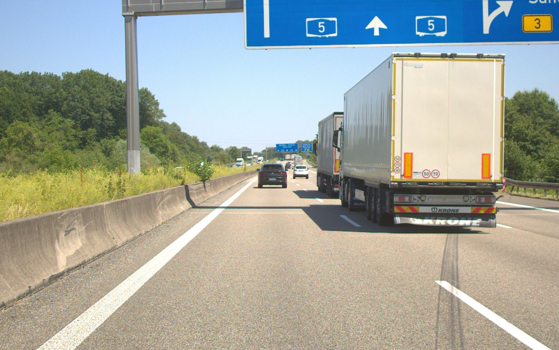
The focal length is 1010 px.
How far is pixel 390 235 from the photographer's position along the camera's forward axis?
2168 centimetres

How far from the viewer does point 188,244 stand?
19109mm

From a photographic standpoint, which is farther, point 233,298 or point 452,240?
point 452,240

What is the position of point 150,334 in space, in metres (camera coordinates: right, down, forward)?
(-1.19, 1.46, 9.31)

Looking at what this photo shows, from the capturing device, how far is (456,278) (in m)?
13.8

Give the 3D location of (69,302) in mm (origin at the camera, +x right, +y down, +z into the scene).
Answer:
(-2319, 1388, 11131)

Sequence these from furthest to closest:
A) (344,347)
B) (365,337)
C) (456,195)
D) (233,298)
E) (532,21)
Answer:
(532,21), (456,195), (233,298), (365,337), (344,347)

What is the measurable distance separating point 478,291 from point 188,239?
8.88m

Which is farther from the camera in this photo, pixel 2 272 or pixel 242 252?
pixel 242 252

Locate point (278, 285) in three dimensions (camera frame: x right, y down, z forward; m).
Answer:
(-0.01, 1.39, 12.80)

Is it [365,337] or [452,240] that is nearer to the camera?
[365,337]

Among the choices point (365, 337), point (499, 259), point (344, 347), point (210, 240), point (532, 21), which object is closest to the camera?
point (344, 347)

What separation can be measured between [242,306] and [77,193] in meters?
6.82

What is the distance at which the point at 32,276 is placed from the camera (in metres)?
11.7

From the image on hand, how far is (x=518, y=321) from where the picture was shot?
1005 cm

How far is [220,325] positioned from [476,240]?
11.9 m

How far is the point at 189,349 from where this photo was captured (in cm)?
830

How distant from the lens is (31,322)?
9703 millimetres

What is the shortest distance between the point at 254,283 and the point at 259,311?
96.3 inches

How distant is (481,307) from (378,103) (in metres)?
16.8

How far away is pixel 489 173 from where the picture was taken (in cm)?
2150

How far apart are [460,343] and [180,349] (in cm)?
242

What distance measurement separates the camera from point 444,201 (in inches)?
857
